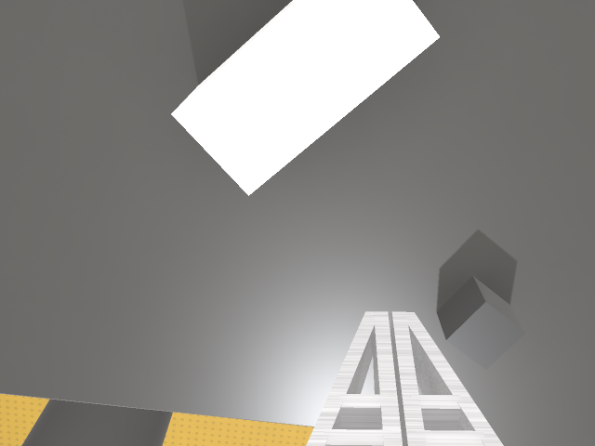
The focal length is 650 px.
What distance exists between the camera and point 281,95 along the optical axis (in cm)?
19.8

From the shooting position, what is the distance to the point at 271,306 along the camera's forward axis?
28.2 cm

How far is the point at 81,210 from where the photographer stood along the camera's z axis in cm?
26.7

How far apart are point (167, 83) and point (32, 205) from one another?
3.03 inches

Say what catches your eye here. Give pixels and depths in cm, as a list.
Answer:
- block (299, 81): 19.6 cm

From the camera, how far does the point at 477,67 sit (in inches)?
9.49

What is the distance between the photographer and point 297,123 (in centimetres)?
20.1

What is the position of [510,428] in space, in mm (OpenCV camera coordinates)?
(102, 99, 304)

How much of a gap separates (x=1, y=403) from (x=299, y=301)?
1007mm

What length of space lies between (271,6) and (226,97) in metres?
0.056

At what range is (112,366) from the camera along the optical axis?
296 millimetres

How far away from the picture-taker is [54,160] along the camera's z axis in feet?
0.852

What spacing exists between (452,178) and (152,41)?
127mm

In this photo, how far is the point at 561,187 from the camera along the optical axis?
25.8 centimetres

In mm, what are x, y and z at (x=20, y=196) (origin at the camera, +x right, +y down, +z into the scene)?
(-111, -11, 266)
